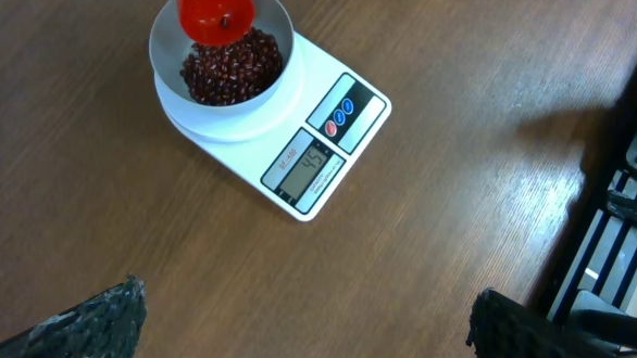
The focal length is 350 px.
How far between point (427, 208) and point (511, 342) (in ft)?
0.923

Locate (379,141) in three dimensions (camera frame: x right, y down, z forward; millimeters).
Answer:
(64, -39, 369)

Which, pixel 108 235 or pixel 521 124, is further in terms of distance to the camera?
pixel 521 124

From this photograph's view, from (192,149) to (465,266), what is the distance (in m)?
0.297

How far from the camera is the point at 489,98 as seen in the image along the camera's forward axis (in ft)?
1.257

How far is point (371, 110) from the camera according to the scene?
35.8 cm

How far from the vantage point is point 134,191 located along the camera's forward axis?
350 mm

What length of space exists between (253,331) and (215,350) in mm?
38

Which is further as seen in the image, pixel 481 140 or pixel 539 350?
pixel 481 140

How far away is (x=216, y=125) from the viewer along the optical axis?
12.67 inches

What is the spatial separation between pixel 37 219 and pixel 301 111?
282 millimetres

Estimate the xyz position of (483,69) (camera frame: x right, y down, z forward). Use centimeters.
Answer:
(18.1, -12.0, 39.0)

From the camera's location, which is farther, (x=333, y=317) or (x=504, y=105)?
(x=504, y=105)

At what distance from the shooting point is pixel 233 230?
344 millimetres

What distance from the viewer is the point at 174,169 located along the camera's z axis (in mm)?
356

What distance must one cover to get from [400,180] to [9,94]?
0.422m

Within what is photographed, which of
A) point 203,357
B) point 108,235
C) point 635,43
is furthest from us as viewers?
point 635,43

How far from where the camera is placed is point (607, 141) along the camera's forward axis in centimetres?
37.8

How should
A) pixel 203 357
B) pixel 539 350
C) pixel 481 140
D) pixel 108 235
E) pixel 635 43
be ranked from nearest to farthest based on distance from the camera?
pixel 539 350, pixel 203 357, pixel 108 235, pixel 481 140, pixel 635 43

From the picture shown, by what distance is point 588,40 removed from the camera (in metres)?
0.403

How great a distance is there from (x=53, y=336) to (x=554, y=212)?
414 millimetres

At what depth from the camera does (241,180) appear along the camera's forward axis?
356mm

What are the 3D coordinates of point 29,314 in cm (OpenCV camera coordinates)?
(-27.0, 12.7, 32.2)
